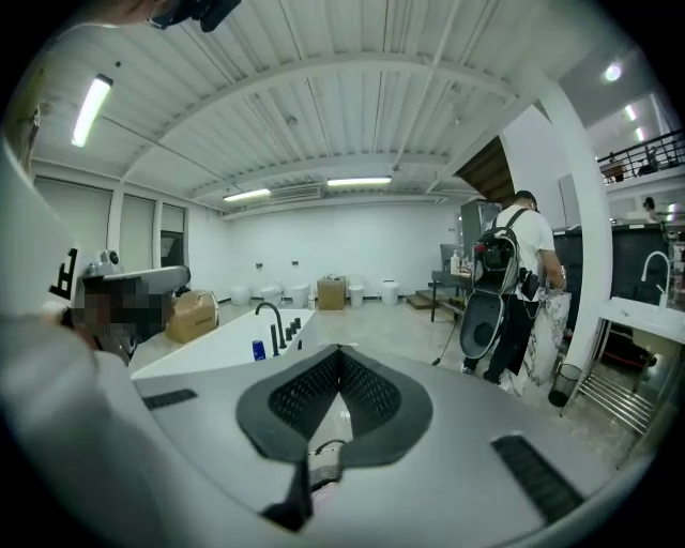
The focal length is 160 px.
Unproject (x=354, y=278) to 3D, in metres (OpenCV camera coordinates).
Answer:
(0.350, 0.259, 3.972)

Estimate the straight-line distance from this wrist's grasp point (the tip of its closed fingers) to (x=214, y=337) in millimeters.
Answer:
1461

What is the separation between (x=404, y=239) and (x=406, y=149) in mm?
2204

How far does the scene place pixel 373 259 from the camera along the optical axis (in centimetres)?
408.9

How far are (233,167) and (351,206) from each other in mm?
2820

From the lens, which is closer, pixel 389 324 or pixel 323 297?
pixel 389 324

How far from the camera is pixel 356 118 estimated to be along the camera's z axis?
63.67 inches

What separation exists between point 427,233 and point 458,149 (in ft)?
7.591

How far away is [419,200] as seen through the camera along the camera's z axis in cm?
363.3

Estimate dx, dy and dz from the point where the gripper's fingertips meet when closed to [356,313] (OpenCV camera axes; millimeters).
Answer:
(341, 866, 3133)

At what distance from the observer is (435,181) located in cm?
278.6

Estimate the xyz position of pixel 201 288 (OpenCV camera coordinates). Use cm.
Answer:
(-361.8, 52.5, 344.2)

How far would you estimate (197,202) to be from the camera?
10.219 feet

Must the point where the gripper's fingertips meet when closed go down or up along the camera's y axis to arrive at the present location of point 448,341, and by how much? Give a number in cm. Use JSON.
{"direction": "down", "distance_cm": 89.7}

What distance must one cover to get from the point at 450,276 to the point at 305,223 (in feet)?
11.730

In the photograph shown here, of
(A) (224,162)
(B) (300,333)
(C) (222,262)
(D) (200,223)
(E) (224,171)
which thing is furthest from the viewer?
(C) (222,262)

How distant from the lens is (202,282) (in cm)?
348.3

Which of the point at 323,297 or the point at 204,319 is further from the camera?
the point at 323,297

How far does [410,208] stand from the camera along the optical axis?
390.0cm

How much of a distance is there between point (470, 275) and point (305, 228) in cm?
377.6

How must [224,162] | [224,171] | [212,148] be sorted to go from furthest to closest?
1. [224,171]
2. [224,162]
3. [212,148]

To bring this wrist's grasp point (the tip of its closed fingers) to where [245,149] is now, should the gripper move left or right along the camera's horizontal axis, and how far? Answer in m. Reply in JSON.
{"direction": "left", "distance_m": 1.480}

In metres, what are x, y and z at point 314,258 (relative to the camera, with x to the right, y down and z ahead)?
(-0.705, -0.263, 4.251)

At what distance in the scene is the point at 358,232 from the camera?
408.6cm

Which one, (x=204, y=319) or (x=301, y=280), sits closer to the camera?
(x=204, y=319)

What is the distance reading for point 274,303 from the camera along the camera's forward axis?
385.8cm

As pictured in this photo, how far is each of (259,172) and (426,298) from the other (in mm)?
4369
